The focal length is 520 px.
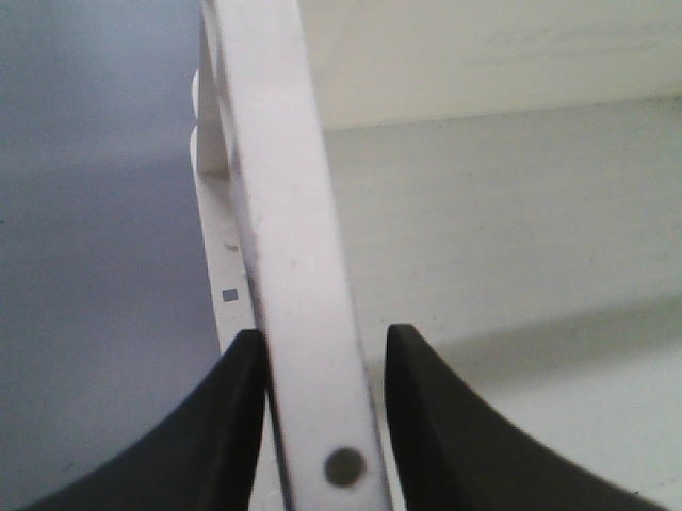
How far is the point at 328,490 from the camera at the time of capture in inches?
3.28

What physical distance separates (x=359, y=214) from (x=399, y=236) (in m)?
0.028

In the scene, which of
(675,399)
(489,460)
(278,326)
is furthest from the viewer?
(675,399)

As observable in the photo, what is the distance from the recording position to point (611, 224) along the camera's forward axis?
357mm

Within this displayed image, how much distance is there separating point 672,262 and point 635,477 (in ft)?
0.470

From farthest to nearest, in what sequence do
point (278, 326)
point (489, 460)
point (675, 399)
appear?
point (675, 399), point (278, 326), point (489, 460)

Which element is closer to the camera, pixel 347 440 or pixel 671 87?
pixel 347 440

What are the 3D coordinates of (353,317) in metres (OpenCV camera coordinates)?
(0.004, 0.015, 0.093)

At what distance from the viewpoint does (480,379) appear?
30.6 centimetres

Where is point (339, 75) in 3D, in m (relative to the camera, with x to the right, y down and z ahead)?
(0.006, -0.081, 0.272)

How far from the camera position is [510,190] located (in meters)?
0.348

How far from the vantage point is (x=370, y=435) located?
7.6 centimetres

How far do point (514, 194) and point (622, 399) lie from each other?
141mm

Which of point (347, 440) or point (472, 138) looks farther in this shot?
point (472, 138)

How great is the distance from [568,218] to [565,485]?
1.053ft

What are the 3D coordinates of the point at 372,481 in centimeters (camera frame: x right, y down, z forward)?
(0.5, 3.0, 6.4)

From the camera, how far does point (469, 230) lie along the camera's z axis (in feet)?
1.094

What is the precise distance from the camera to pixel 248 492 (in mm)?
95

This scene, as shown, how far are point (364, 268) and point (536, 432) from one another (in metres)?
0.133

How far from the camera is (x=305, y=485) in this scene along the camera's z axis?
63mm

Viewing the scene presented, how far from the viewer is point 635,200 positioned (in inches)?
14.46

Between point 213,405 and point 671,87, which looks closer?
point 213,405

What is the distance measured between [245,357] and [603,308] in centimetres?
30.6
